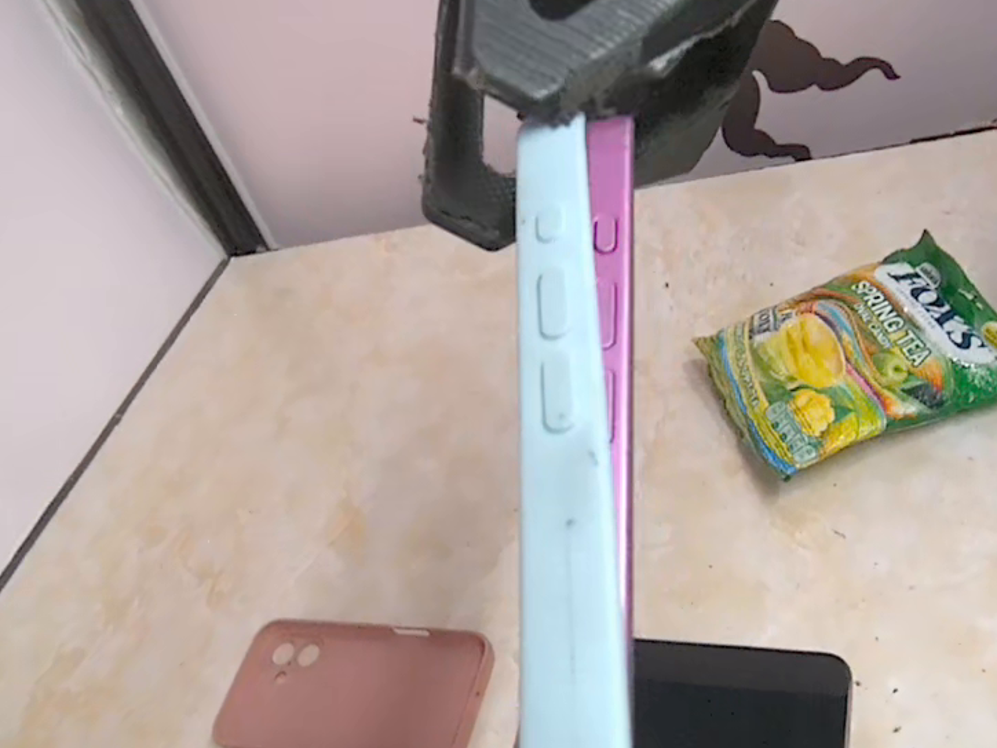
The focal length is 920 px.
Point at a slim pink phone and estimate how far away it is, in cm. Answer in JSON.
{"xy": [344, 693], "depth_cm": 49.0}
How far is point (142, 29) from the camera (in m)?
0.809
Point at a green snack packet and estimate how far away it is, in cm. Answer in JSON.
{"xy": [877, 354], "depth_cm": 49.3}
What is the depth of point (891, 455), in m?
0.483
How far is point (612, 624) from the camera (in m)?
0.091
